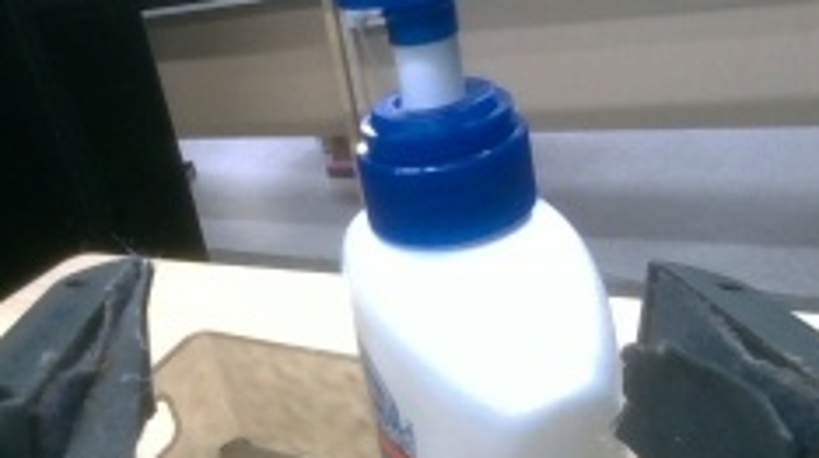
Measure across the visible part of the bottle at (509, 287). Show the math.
Real size ≈ 5.0 cm
Edge pixels: (355, 318), (595, 270)
Size in the image = √((595 - 355)² + (318 - 270)²) = 245 px
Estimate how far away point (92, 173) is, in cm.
161.0
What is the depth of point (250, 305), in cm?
59.0
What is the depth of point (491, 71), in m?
1.649
